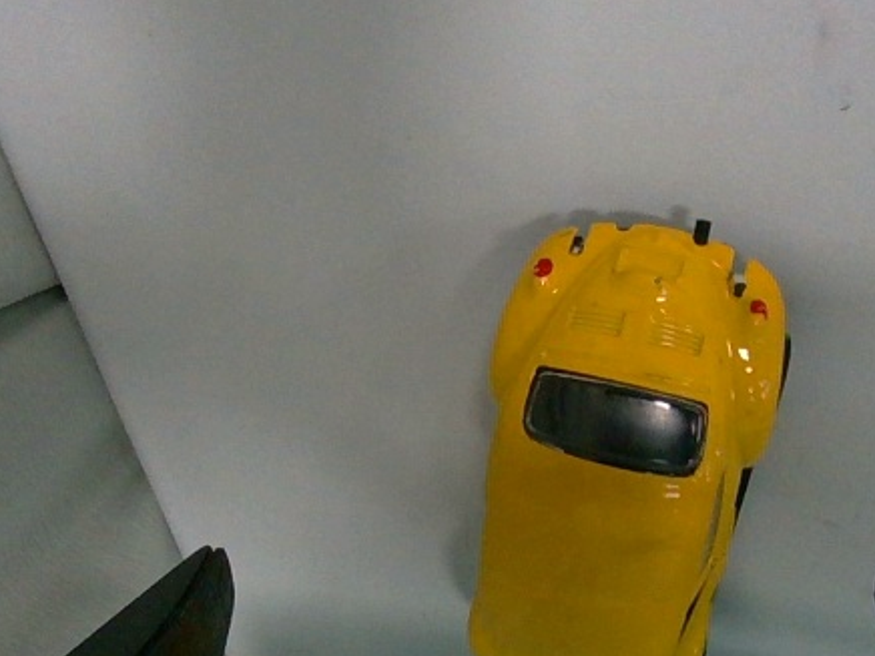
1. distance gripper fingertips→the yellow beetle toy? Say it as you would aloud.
One inch.
